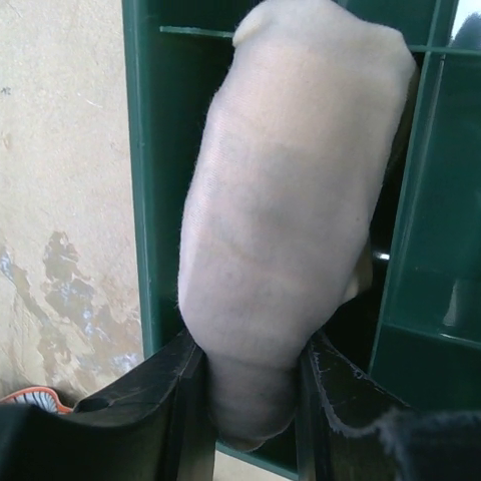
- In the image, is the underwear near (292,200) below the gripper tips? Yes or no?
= no
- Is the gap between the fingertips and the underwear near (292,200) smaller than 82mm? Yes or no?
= yes
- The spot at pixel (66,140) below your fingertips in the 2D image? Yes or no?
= no
